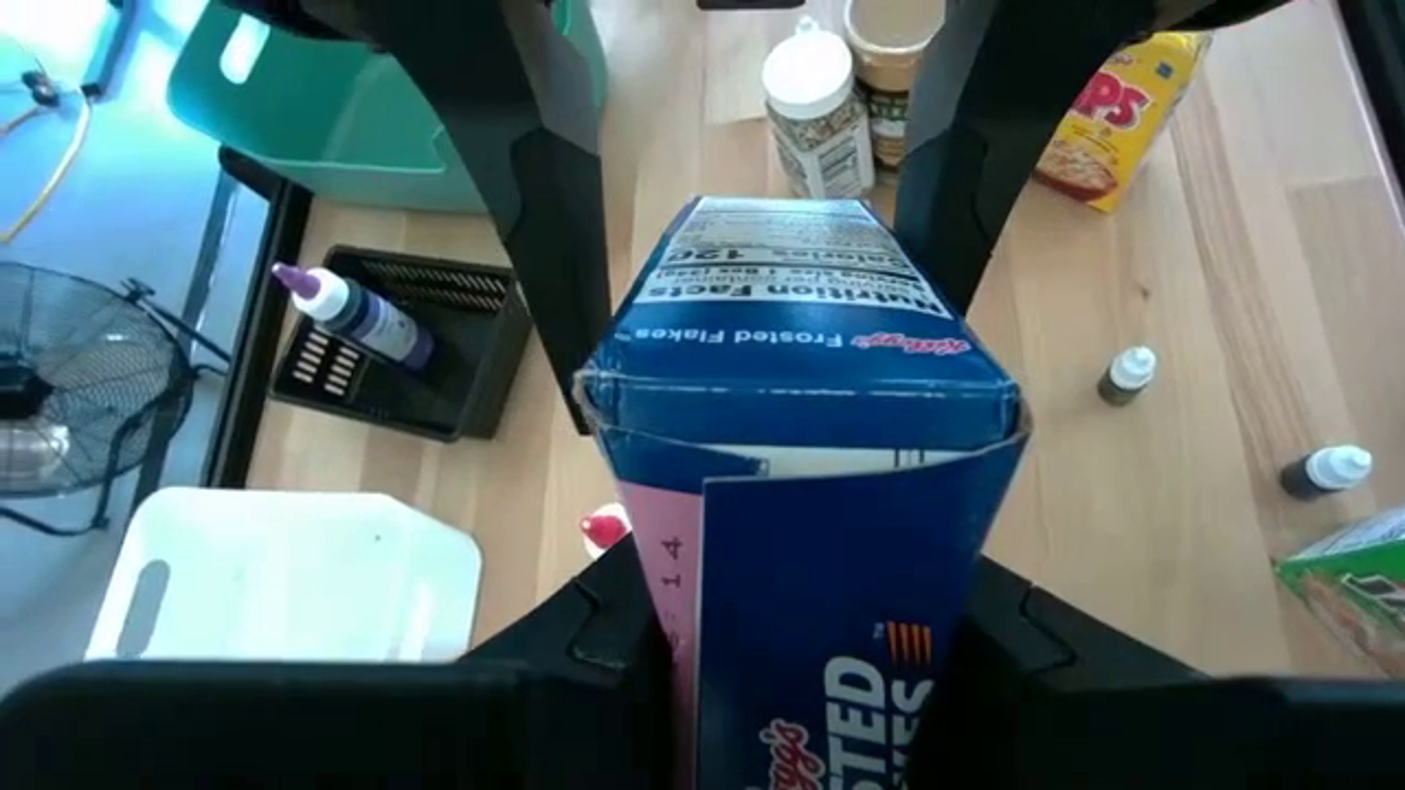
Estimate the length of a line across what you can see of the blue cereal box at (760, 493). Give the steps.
Actual size ≈ 3.5 cm
Edge pixels: (620, 493), (1002, 493)
Apparent size = 1002 - 620 = 382 px
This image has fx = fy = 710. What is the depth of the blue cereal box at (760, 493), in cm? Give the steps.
Depth = focal length × actual size / apparent size = 710 × 3.5 / 382 = 6.5 cm
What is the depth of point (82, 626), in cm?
159.8
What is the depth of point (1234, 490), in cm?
34.1
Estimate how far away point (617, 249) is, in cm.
48.4
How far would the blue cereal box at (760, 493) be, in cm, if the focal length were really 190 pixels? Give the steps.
Depth = focal length × actual size / apparent size = 190 × 3.5 / 382 = 1.7 cm
